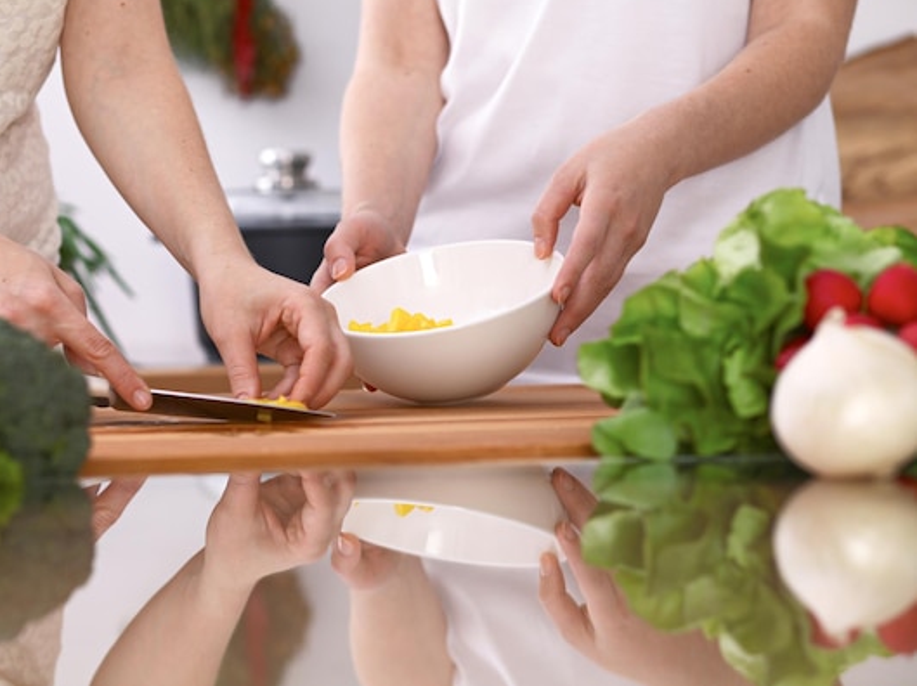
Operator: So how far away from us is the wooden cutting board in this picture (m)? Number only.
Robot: 1.83
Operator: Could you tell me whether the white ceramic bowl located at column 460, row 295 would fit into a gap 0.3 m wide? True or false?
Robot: True
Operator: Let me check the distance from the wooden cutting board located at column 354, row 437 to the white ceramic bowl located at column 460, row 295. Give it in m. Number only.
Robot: 0.47
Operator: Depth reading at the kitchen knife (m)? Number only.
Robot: 1.92
